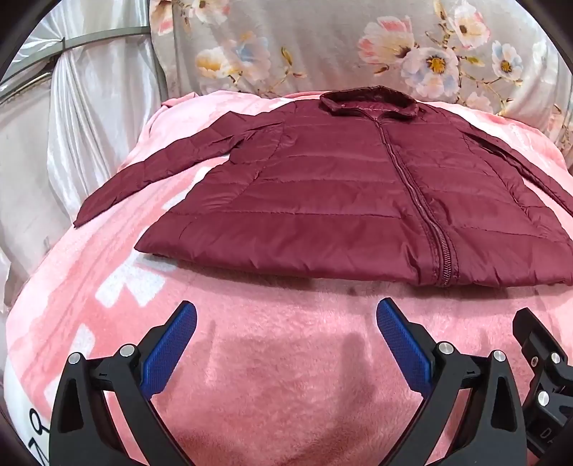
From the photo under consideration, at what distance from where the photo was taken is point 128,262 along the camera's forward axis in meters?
0.197

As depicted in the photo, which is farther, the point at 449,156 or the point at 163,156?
the point at 163,156

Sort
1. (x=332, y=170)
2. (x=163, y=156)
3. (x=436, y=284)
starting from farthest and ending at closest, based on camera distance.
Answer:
1. (x=163, y=156)
2. (x=332, y=170)
3. (x=436, y=284)

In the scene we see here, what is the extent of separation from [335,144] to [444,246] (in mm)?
236

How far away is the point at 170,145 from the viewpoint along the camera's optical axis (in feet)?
1.414

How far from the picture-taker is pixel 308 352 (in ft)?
0.393

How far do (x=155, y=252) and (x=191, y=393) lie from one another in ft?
0.407

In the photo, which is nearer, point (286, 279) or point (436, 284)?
point (436, 284)

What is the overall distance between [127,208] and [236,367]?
1.029 feet

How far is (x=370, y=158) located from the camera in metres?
0.252

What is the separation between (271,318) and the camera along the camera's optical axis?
0.459 feet

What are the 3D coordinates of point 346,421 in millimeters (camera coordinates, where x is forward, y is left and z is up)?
(86, -31, -96)

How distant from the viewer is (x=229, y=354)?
0.124 meters

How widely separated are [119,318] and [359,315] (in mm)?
198

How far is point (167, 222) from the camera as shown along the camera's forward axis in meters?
0.195

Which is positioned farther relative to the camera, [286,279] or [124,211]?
[124,211]

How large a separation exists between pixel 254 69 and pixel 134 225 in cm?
63.8

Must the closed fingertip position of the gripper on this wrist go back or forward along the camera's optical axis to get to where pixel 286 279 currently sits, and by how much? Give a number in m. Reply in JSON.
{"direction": "forward", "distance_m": 0.031}

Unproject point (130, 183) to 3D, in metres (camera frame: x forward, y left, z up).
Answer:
(0.350, 0.314, 0.114)

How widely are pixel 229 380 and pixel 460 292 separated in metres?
0.171

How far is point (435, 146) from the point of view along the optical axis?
27.9 cm

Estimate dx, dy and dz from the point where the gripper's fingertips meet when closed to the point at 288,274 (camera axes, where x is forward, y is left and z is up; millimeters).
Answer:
(5, -1, 14)

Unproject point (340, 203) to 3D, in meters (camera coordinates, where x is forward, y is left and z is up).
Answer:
(0.173, -0.042, 0.030)

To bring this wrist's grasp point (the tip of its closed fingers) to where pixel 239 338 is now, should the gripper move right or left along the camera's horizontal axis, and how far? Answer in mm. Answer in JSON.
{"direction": "left", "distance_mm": 31}

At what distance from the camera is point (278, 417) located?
9.2 cm

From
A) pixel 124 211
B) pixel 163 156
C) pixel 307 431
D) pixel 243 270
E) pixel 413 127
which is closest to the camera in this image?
pixel 307 431

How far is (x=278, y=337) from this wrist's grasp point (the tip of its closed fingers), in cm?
2.6
